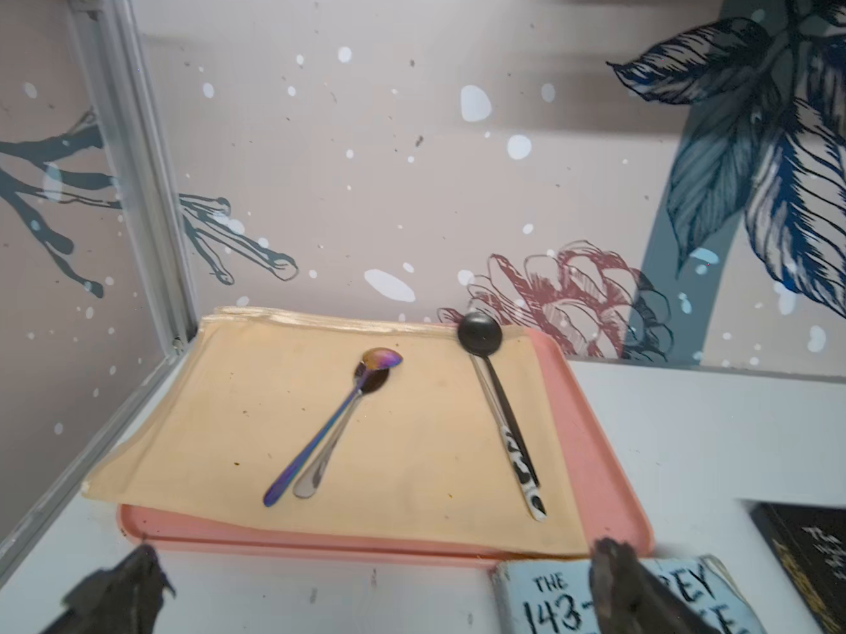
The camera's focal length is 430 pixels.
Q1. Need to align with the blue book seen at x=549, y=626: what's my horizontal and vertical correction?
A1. You'd go 4.1 in to the right and 6.9 in down.

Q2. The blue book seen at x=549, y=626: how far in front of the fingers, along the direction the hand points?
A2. Around 3.3 in forward.

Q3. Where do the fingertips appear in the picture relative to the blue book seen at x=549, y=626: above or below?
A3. The fingertips appear above the blue book seen at x=549, y=626 in the picture.

